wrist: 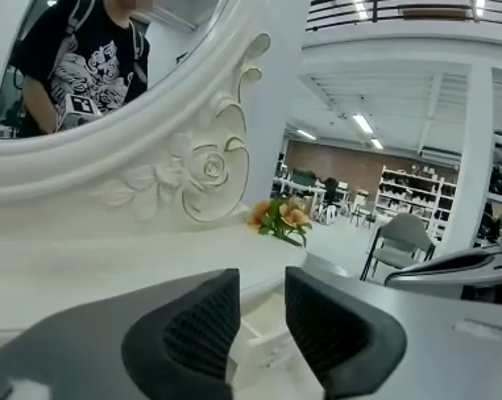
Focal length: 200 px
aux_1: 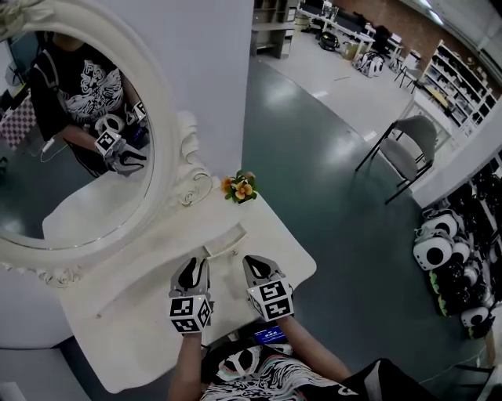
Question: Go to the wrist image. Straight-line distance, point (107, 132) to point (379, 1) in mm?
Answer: 3546 millimetres

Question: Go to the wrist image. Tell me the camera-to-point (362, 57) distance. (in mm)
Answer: 1756 millimetres

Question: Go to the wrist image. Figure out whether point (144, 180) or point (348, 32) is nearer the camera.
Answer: point (144, 180)

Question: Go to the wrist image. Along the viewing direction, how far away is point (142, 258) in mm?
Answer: 194 millimetres

